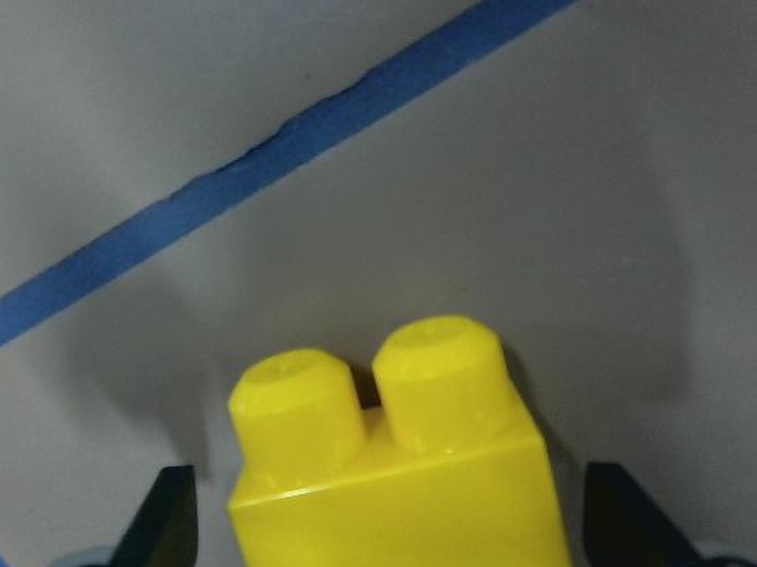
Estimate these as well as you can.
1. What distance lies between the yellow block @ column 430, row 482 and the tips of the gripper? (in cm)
4.4
